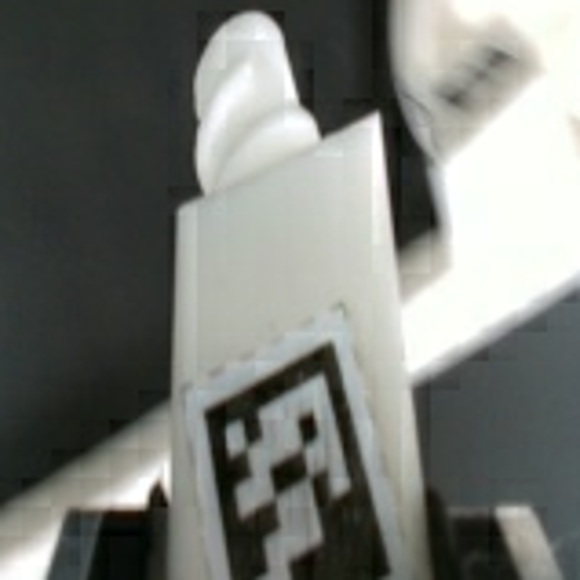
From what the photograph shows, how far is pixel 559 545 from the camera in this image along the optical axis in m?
0.32

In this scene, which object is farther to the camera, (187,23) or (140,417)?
(140,417)

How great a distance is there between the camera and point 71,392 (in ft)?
0.89

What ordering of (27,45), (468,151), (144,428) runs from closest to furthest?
(468,151) < (27,45) < (144,428)

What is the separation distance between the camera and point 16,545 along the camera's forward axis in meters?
0.26

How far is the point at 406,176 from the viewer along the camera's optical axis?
0.27 meters

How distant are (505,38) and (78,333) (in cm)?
19.4

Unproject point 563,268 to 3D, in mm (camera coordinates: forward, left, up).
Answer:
(255, -117, 6)

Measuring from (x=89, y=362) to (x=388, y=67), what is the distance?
158 millimetres

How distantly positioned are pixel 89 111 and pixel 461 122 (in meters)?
0.15

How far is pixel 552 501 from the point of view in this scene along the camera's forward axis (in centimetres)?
31.6

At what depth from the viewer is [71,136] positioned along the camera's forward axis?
0.25m

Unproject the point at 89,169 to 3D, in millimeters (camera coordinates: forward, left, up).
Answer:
(250, 89, 30)

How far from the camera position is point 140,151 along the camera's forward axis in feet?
0.82

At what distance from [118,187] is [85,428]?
7.0cm

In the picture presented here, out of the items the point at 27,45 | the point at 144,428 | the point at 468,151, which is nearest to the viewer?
the point at 468,151

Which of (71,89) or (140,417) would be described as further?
(140,417)

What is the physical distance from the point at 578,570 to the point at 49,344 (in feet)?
0.94

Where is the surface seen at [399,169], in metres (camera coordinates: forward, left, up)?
(0.268, -0.051, 0.031)

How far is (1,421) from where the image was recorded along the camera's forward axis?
0.27 m

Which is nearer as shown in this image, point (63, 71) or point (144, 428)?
point (63, 71)

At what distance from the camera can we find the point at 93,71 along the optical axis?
242 millimetres

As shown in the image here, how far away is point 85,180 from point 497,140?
0.17 m
